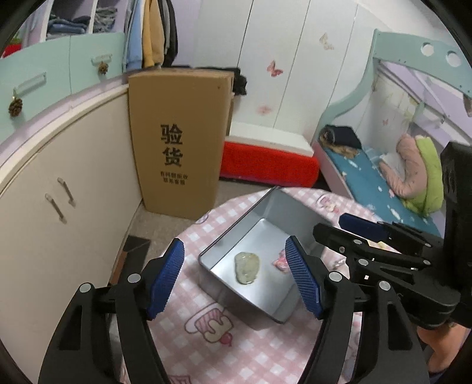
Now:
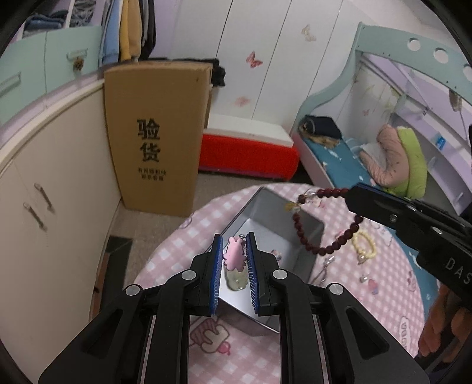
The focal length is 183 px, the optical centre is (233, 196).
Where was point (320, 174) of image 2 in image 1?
[340, 184]
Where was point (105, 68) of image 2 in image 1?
[129, 73]
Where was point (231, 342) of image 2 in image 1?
[234, 334]
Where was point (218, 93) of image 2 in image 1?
[240, 101]
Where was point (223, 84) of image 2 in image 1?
[244, 93]
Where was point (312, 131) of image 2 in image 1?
[332, 141]
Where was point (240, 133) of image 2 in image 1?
[262, 141]
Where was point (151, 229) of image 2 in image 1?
[170, 231]
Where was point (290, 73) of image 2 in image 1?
[310, 82]
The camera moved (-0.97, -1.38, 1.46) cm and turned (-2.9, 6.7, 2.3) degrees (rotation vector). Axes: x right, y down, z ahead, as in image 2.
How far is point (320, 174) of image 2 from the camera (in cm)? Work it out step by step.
In image 1: (340, 184)
Lens distortion: too large to triangulate
Depth: about 109.7 cm
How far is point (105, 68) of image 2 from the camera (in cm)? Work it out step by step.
In image 1: (129, 73)
Lens distortion: too large to triangulate
Depth: about 53.6 cm
